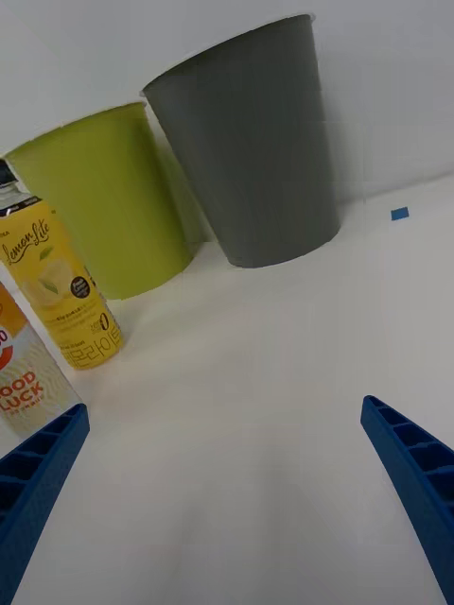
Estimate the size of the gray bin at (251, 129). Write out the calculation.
True size ≈ 22.9 cm
Edge pixels: (222, 44), (317, 246)
Size in the image = √((317 − 222)² + (246 − 44)²) = 223 px
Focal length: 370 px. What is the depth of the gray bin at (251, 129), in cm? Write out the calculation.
Depth = focal length × true size ÷ size in the image = 370 × 22.9 ÷ 223 = 38.0 cm
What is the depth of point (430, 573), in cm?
13.4
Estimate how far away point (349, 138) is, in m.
0.515
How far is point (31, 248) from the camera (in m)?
0.322
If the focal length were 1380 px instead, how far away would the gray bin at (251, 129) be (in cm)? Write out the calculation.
Depth = focal length × true size ÷ size in the image = 1380 × 22.9 ÷ 223 = 141.7 cm
